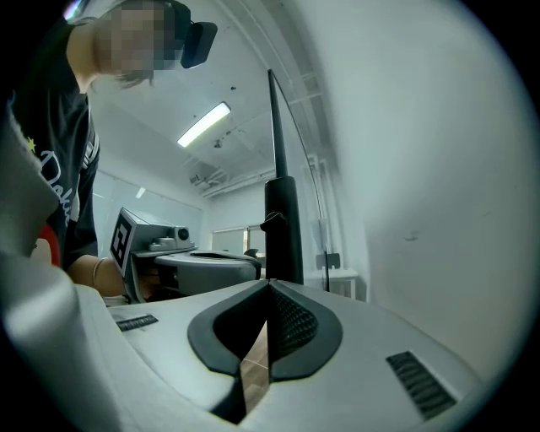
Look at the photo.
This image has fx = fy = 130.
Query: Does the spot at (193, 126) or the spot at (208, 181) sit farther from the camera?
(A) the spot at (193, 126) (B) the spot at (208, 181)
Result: B
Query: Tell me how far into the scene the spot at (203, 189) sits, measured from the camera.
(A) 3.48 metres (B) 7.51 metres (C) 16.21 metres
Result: A
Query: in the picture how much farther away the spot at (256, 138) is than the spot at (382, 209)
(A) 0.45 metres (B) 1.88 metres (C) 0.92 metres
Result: B
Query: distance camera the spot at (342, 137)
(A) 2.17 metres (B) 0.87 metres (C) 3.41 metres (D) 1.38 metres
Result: D
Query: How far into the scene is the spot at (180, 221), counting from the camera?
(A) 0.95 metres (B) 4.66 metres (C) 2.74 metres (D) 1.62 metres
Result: C
